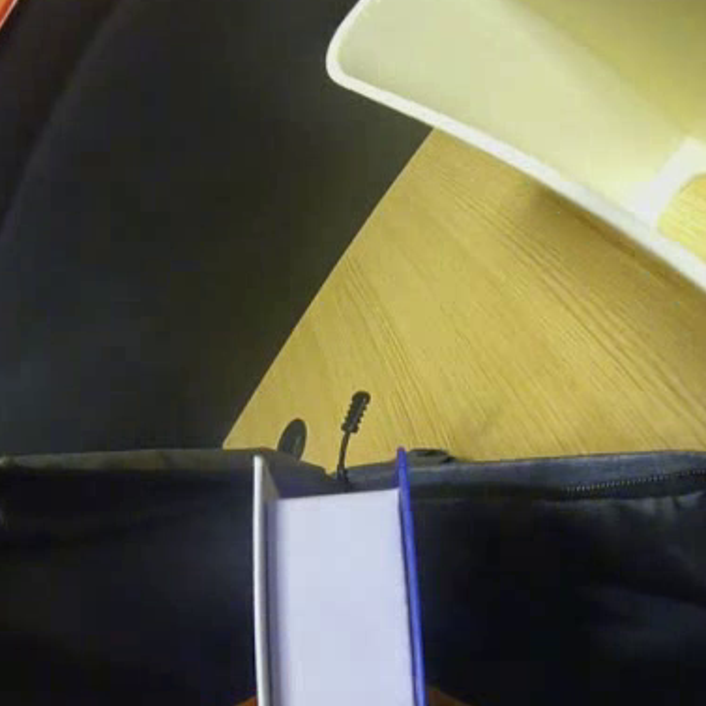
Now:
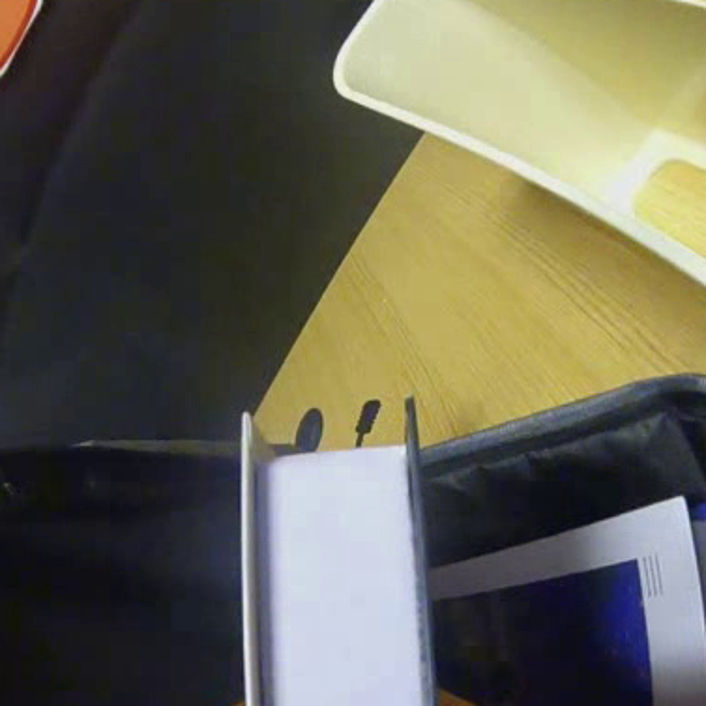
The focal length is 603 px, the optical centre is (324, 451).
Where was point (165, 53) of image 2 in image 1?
[157, 34]
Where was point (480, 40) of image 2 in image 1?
[498, 26]
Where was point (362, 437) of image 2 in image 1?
[347, 447]
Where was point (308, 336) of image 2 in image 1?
[295, 340]
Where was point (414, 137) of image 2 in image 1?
[421, 133]
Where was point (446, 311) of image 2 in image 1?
[442, 325]
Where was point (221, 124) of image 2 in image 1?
[213, 112]
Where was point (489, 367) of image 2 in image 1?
[485, 392]
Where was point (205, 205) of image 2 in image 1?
[191, 198]
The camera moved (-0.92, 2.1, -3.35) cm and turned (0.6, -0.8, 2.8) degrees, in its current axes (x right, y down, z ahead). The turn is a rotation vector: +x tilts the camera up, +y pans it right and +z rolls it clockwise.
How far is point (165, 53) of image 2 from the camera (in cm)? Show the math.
Match in image 1: (157, 34)
Lens distortion: too large to triangulate
Depth by eye ≈ 38.0 cm
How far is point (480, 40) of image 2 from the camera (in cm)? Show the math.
Match in image 1: (498, 26)
Lens distortion: too large to triangulate
Depth by eye ≈ 22.0 cm
